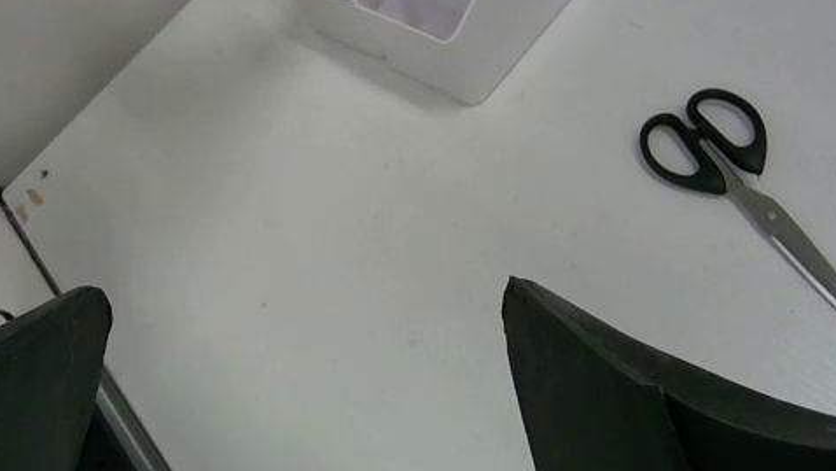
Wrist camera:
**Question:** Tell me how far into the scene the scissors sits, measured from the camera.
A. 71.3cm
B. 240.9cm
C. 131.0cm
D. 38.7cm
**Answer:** D. 38.7cm

